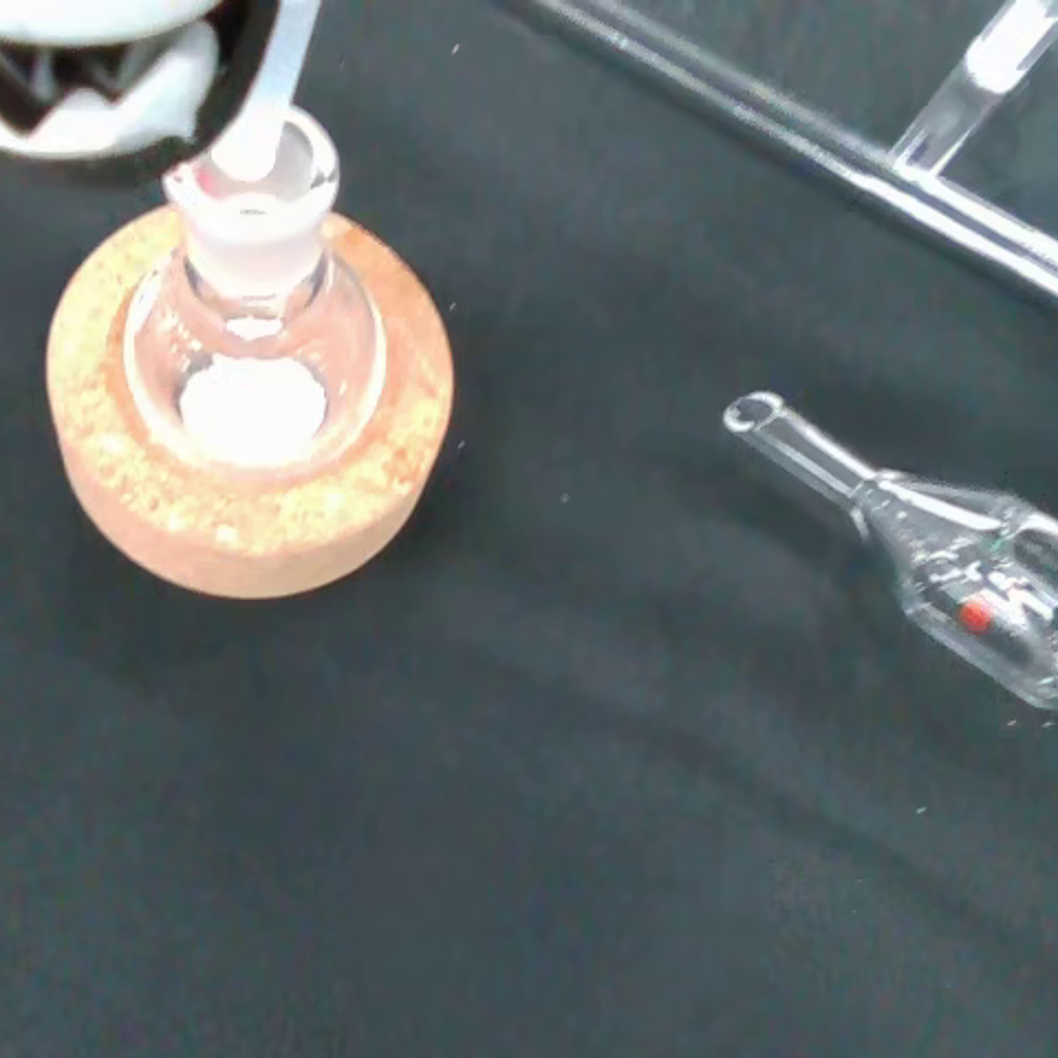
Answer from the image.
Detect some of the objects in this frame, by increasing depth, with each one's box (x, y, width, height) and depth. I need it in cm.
- clear glass pear-shaped flask: [123, 108, 263, 379]; 24.7 cm
- cork ring stand: [46, 207, 408, 393]; 25.2 cm

